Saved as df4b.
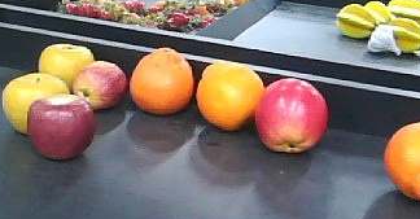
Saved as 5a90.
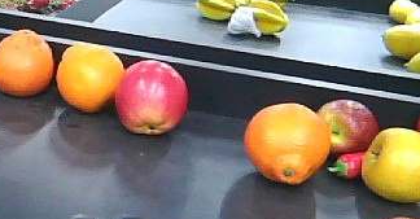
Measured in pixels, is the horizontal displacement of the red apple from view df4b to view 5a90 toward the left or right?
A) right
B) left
B
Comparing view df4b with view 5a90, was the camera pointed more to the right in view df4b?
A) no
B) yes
A
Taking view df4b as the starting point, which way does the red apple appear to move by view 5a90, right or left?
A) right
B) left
B
